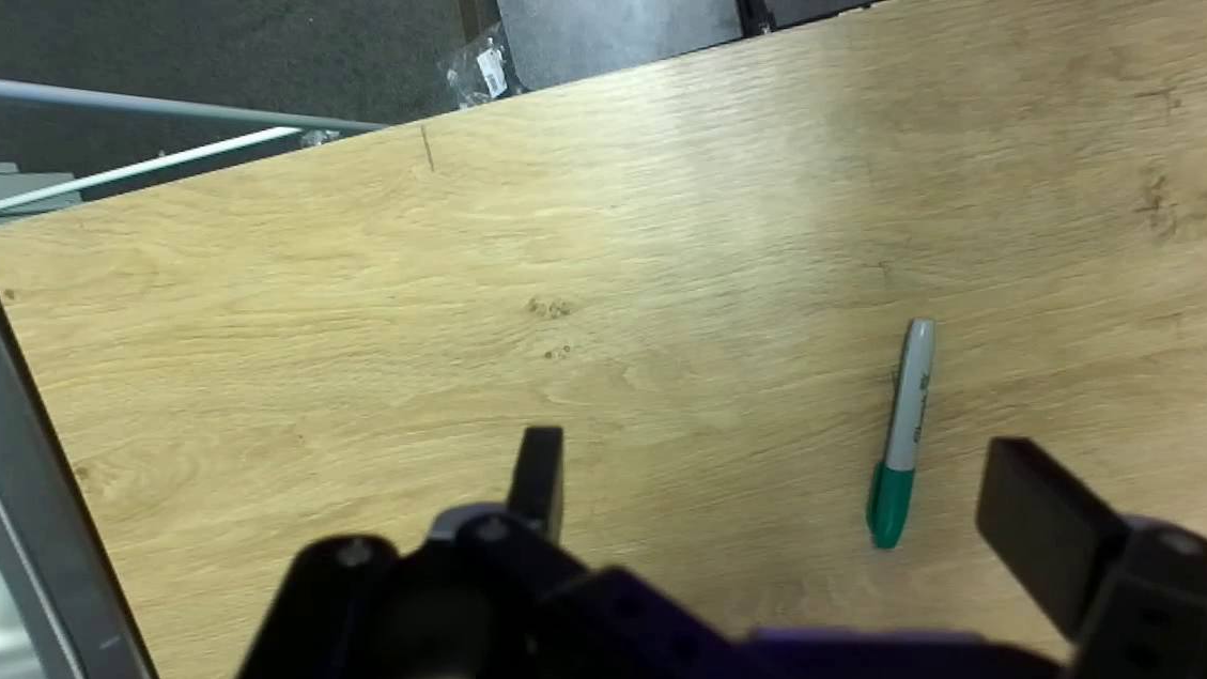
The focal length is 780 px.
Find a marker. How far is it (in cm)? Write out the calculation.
Location: (903, 428)
Edge pixels: (880, 549), (925, 320)
Apparent size = sqrt((925 - 880)^2 + (549 - 320)^2) = 233 px
Actual size ≈ 13.7 cm
Distance from the camera = focal length * actual size / apparent size = 780 * 13.7 / 233 = 45.9 cm
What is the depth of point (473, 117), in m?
0.42
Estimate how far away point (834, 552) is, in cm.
47.3
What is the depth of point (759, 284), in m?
0.44
